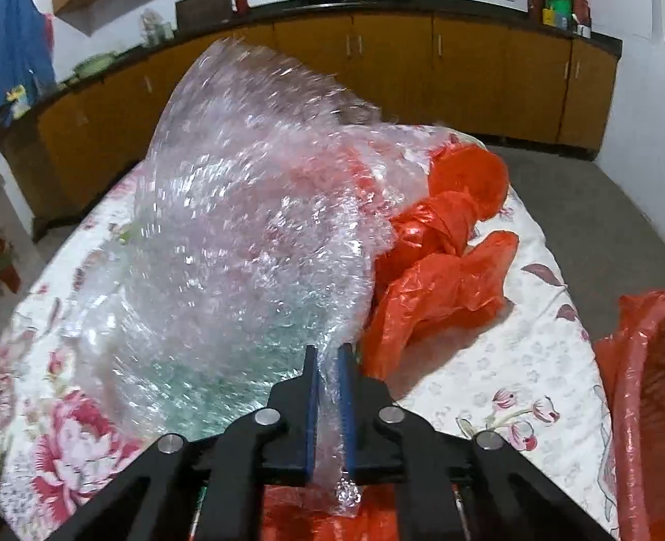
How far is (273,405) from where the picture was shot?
0.277 feet

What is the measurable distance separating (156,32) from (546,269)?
2347mm

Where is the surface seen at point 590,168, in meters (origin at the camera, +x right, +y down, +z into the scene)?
(1.552, -0.621, 1.345)

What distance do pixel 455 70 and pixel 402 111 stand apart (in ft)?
1.186

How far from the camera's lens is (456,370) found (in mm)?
162

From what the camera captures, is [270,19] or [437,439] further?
[270,19]

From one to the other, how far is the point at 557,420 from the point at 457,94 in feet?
5.308

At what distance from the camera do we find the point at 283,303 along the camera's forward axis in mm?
139

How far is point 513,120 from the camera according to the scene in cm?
135.4

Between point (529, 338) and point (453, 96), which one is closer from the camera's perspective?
point (529, 338)

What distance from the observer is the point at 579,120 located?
1.230 metres

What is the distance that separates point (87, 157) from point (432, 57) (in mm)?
1934

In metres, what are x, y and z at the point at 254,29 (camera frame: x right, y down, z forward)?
(-0.372, -1.172, 1.169)

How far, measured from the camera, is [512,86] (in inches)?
47.91

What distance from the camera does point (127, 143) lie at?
1.625 m

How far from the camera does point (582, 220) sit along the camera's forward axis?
1.019m

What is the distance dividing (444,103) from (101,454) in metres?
1.718

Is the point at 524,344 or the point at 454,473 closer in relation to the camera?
the point at 454,473

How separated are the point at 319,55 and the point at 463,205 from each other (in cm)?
148.4

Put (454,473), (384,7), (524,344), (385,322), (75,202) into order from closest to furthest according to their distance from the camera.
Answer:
1. (454,473)
2. (385,322)
3. (524,344)
4. (384,7)
5. (75,202)

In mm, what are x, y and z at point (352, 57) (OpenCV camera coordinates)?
(98, -1015, 1257)

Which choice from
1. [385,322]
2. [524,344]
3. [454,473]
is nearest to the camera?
[454,473]

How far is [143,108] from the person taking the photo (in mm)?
1455
